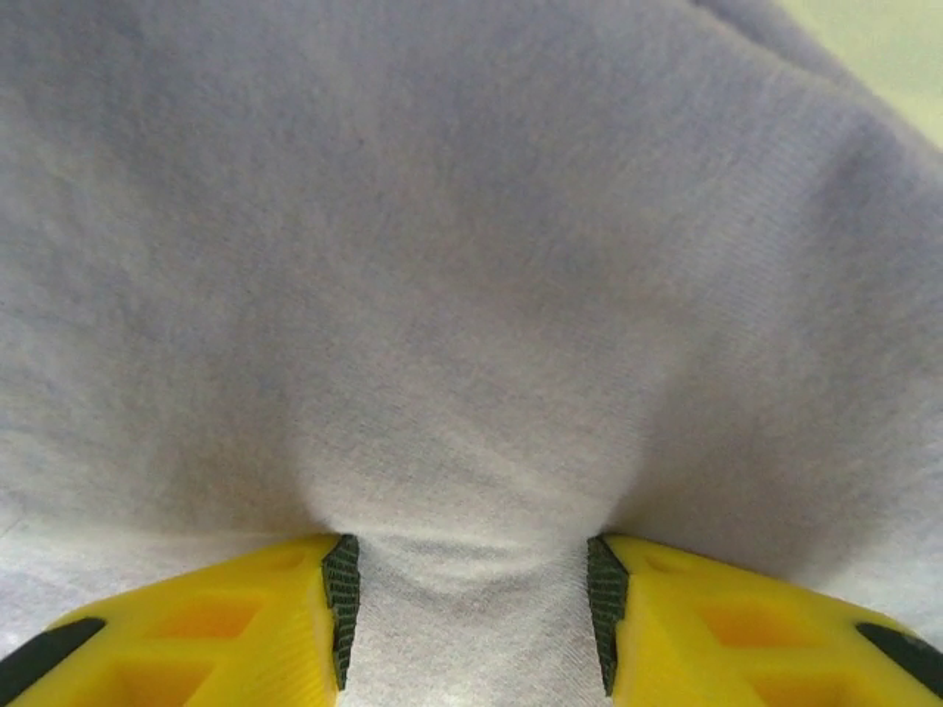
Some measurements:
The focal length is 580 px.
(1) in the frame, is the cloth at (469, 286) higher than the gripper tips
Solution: yes
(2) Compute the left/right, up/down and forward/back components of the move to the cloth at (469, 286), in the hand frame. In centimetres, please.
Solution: left by 0.1, up by 4.6, forward by 0.3
